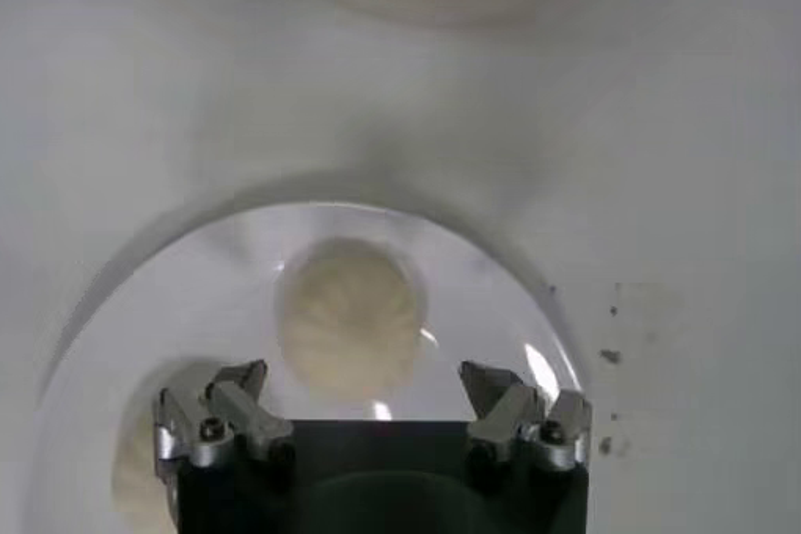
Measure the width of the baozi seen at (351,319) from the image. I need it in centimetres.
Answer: approximately 8.5 cm
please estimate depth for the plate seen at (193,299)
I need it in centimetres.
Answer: approximately 29.1 cm
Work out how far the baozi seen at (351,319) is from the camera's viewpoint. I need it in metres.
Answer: approximately 0.307 m
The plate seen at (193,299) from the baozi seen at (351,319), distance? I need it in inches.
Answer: approximately 3.6 in
